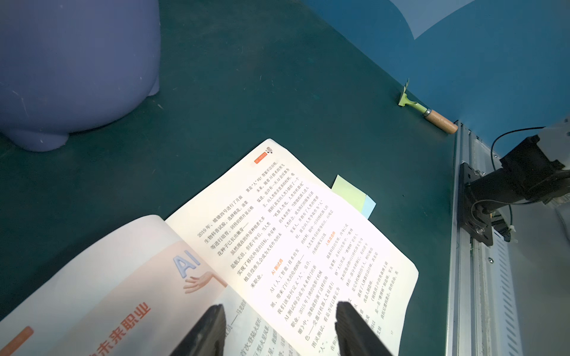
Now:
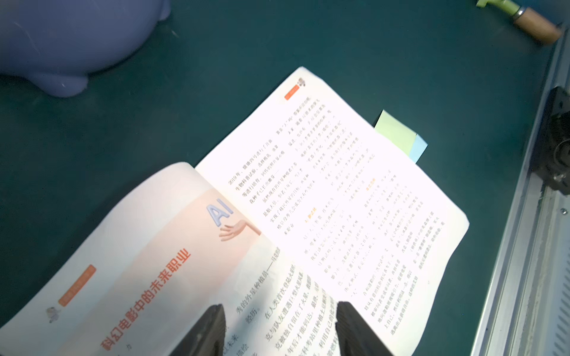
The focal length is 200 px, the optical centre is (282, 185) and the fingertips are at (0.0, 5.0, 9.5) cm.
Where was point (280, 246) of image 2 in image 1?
[246, 299]
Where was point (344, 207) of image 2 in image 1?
[308, 259]
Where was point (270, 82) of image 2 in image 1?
[241, 149]
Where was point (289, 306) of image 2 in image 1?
out of view
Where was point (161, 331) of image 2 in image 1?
out of view
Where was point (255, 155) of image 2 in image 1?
[226, 210]
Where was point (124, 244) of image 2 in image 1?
[75, 300]
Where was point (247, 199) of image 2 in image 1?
[215, 251]
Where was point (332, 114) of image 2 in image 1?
[295, 176]
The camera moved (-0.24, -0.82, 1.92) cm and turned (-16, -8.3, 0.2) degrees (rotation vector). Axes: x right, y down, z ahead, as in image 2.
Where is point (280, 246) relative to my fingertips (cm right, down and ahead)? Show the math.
In image 1: (246, 299)
Lens distortion: small, but non-square pixels can throw off triangulation
Depth ≈ 17.1 cm
Right of the camera ≈ -0.2 cm
Down from the camera ≈ 4.9 cm
From the fingertips = (right, down, depth) - fingertips = (-0.2, 4.9, 17.1) - (0.0, 5.0, 9.5) = (-0.2, -0.1, 7.6) cm
Would closing now pinch that exact spot? no
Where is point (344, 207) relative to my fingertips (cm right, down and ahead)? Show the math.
In image 1: (308, 259)
Lens distortion: small
Corrected for the turn = (308, 259) rotated by (16, 8.3, -0.2) degrees = (336, 201)
Disparity in x = 336 - 344 = -8 px, too small to triangulate
Depth ≈ 19.6 cm
Right of the camera = (x - centre x) · depth / focal length = (344 - 282) · 19.6 / 200 = 6.1 cm
Down from the camera = (y - centre y) · depth / focal length = (207 - 185) · 19.6 / 200 = 2.2 cm
From the fingertips = (right, down, depth) - fingertips = (6.1, 2.2, 19.6) - (0.0, 5.0, 9.5) = (6.1, -2.8, 10.1) cm
Would closing now pinch that exact spot? no
